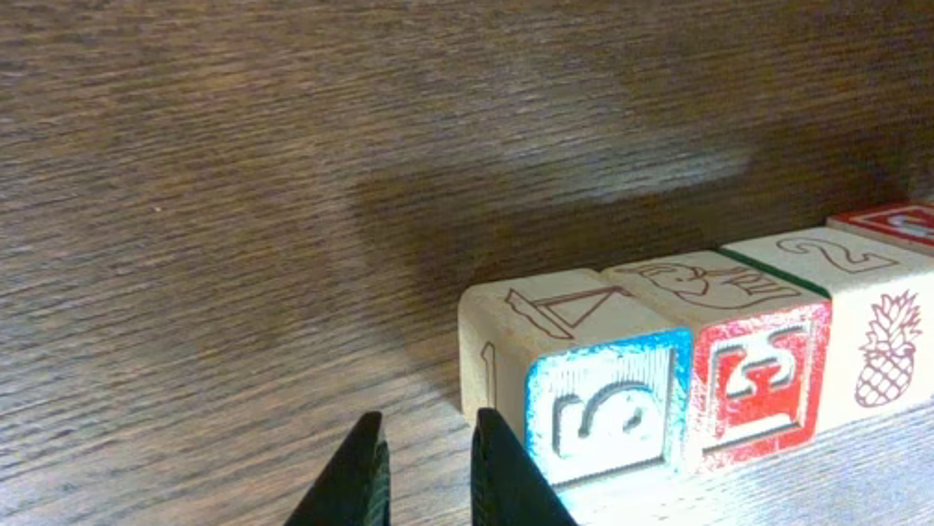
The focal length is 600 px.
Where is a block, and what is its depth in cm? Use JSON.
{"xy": [575, 358], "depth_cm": 9.4}
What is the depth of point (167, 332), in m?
0.103
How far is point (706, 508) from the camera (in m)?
0.157
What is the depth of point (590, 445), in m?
0.098
